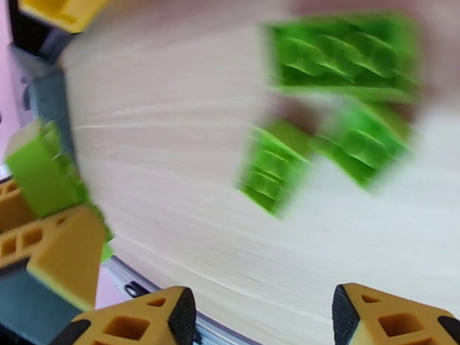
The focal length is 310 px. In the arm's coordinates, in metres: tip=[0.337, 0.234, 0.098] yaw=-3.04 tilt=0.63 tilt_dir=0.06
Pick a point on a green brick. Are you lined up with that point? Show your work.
Green brick: at (364, 138)
Where the gripper would land if lowered straight down: (364, 179)
Error right in the image ≈ 0.002 m
Error up in the image ≈ 0.033 m
Image right, in the arm's axes = (cos(yaw), sin(yaw)) = (cos(-3.04), sin(-3.04)) = (-0.995, -0.101)
Image up, in the arm's axes = (-sin(yaw), cos(yaw)) = (0.101, -0.995)
Move = error right · image right + error up · image up = 0.002 · (-0.995, -0.101) + 0.033 · (0.101, -0.995) = (0.001, -0.033) m
New position = tip + move = (0.337, 0.234) + (0.001, -0.033) = (0.338, 0.201) m
Distance to move = √(0.001² + (-0.033)²) = 0.033 m
Lined up (within 0.02 m)? 0.033 ≥ 0.02, so no
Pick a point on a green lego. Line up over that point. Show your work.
Green lego: at (360, 54)
Where the gripper would land if lowered straight down: (364, 179)
Error right in the image ≈ -0.002 m
Error up in the image ≈ 0.067 m
Image right, in the arm's axes = (cos(yaw), sin(yaw)) = (cos(-3.04), sin(-3.04)) = (-0.995, -0.101)
Image up, in the arm's axes = (-sin(yaw), cos(yaw)) = (0.101, -0.995)
Move = error right · image right + error up · image up = -0.002 · (-0.995, -0.101) + 0.067 · (0.101, -0.995) = (0.009, -0.066) m
New position = tip + move = (0.337, 0.234) + (0.009, -0.066) = (0.346, 0.168) m
Distance to move = √(0.009² + (-0.066)²) = 0.067 m
Lined up before the move (within 0.02 m)? 0.067 ≥ 0.02, so no
